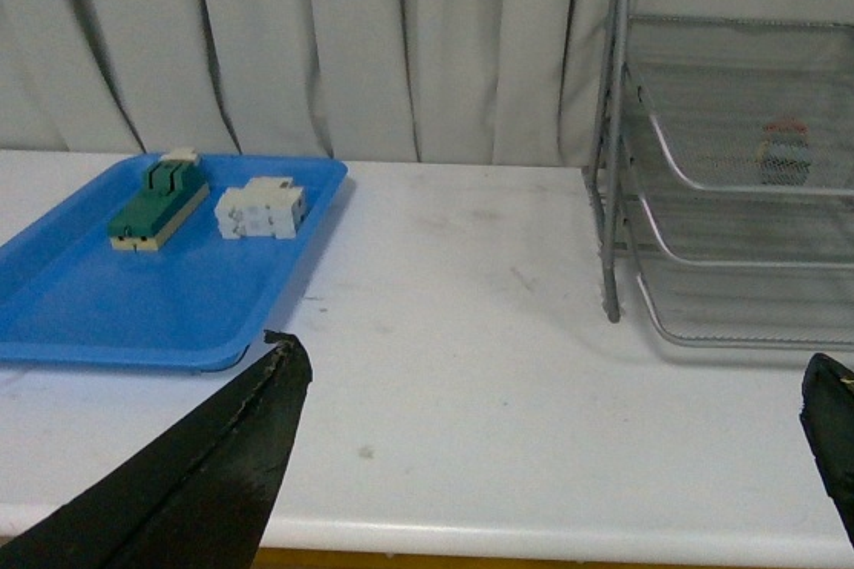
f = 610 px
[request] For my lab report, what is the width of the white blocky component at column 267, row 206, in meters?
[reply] 0.084 meters
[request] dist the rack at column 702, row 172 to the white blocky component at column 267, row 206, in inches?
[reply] 15.7 inches
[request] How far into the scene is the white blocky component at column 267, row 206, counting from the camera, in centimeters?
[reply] 58.4 centimeters
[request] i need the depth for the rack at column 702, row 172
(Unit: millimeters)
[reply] 386 millimeters
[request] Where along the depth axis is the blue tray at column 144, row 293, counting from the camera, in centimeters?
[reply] 52.5 centimeters
